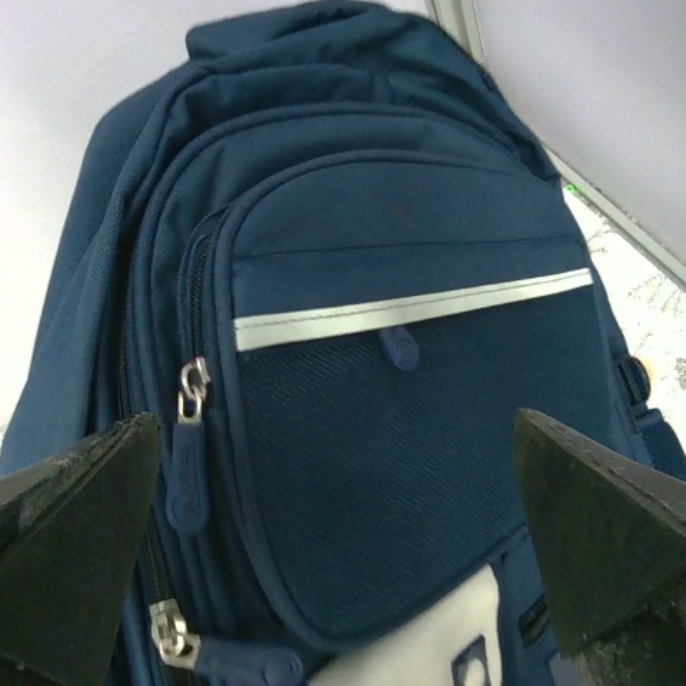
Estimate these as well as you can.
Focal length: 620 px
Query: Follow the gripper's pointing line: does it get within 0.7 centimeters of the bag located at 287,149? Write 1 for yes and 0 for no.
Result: 0
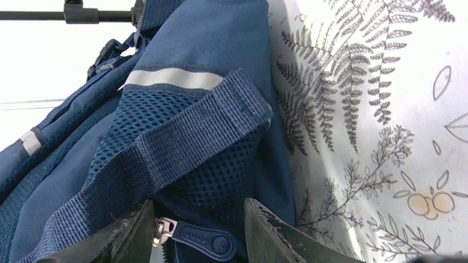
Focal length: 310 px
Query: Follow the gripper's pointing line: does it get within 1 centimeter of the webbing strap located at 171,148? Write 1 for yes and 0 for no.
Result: 0
